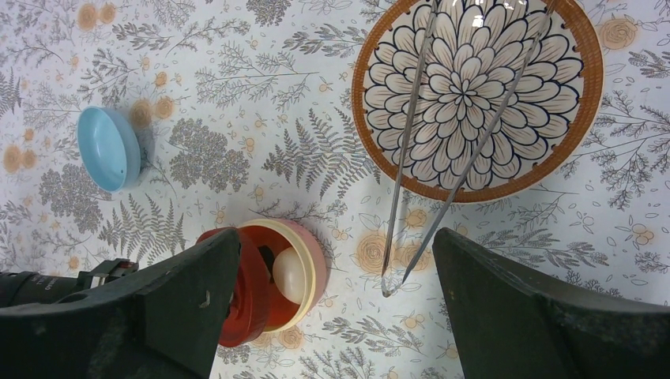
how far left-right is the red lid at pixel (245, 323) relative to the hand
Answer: left 3.1 in
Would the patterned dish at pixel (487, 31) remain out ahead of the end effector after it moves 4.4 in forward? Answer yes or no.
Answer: yes
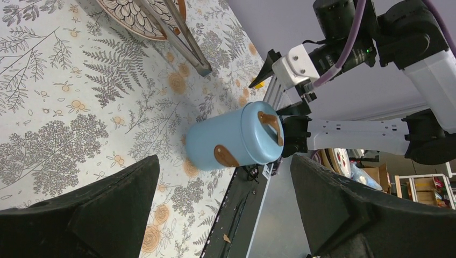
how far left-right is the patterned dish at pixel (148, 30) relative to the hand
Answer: left 5.8 in
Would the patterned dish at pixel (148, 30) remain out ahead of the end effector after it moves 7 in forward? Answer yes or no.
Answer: yes
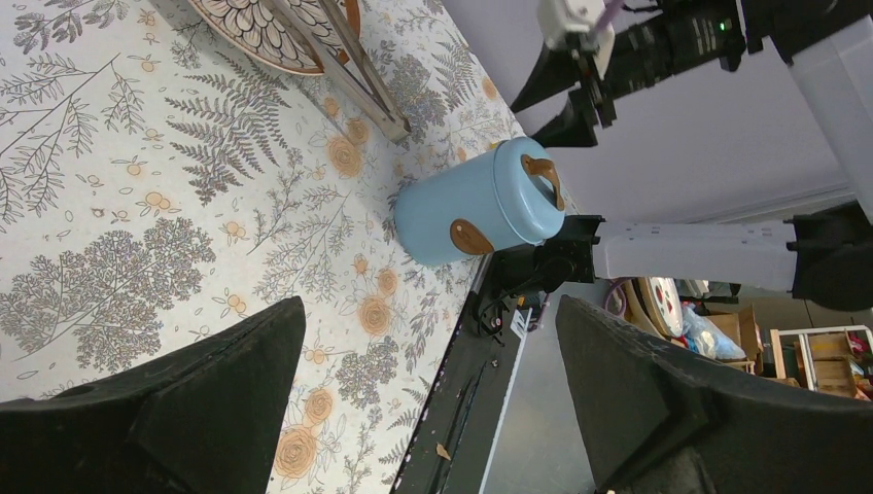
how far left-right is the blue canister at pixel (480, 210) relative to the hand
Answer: right 1.7 in
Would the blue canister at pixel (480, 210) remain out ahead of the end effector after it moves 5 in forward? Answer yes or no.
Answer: yes
